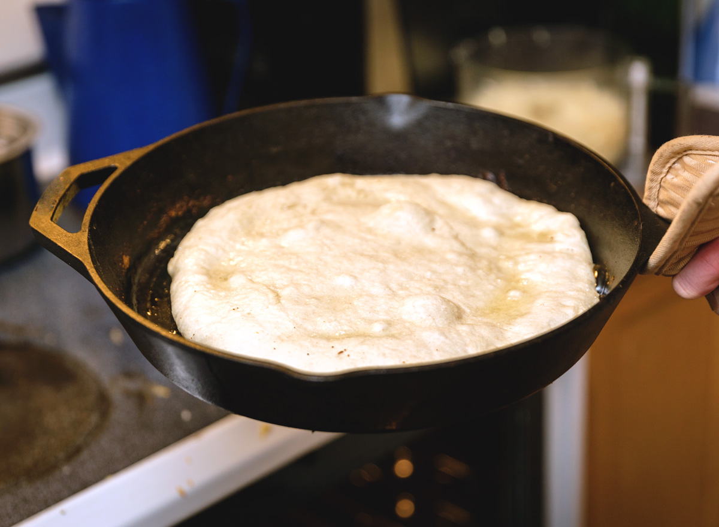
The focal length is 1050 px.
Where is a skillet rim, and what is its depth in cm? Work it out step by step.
Location: (367, 370)
Edge pixels: (87, 262), (643, 240)
Size in pixels = sqrt((643 - 87)^2 + (262 - 240)^2) = 556 px
Real size: about 28.0 cm
Distance = focal length * real size / size in pixels = 1050 * 28.0 / 556 = 52.9 cm
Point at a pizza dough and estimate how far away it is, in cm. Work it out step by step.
Location: (378, 272)
Edge pixels: (171, 283), (591, 264)
Size in pixels = sqrt((591 - 171)^2 + (283 - 264)^2) = 420 px
Real size: about 25.6 cm
Distance = focal length * real size / size in pixels = 1050 * 25.6 / 420 = 64.0 cm
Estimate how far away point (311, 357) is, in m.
0.566
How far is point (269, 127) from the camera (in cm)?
72.8
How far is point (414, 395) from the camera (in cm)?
51.2
